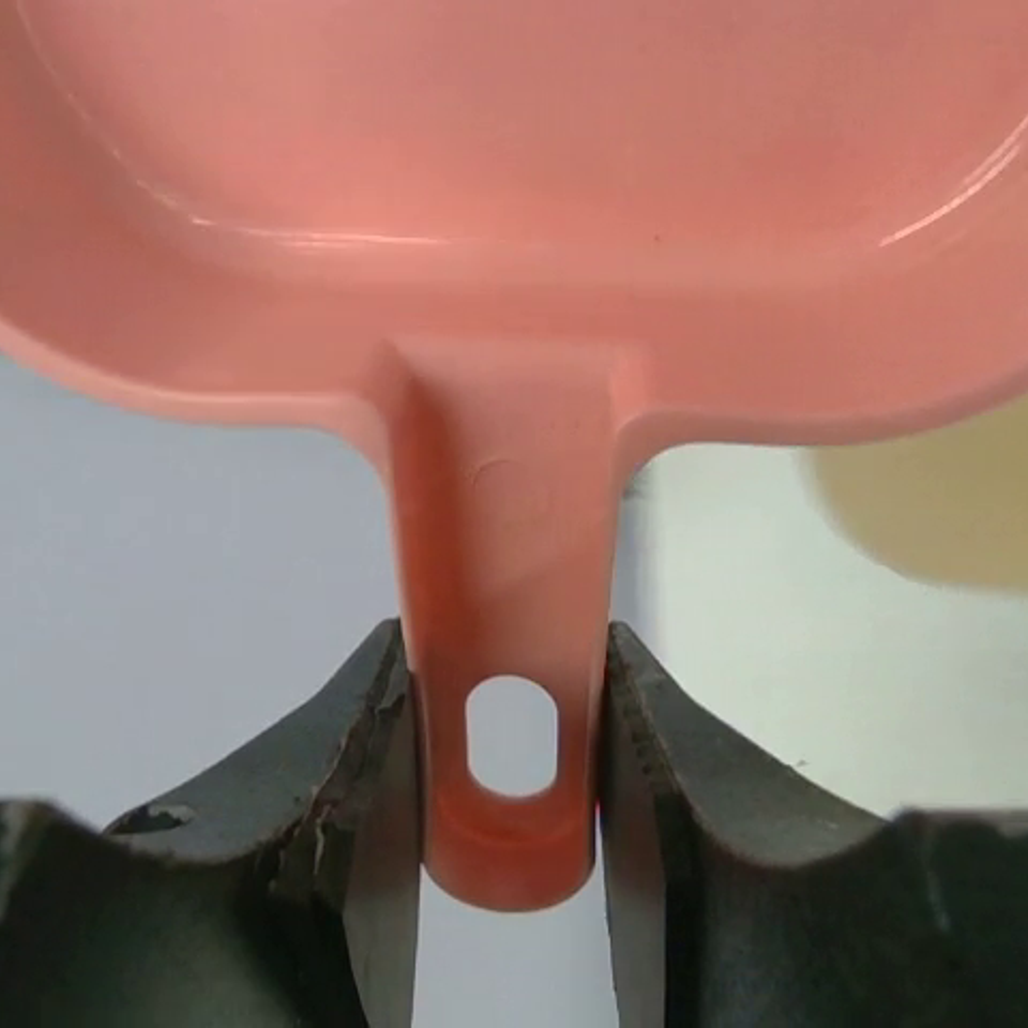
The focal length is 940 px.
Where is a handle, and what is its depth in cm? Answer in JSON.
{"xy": [504, 472], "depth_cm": 11.2}
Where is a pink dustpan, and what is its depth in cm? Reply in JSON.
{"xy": [536, 236], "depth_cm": 12.4}
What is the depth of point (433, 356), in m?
0.110
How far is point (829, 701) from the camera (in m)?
0.537
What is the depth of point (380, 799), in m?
0.084
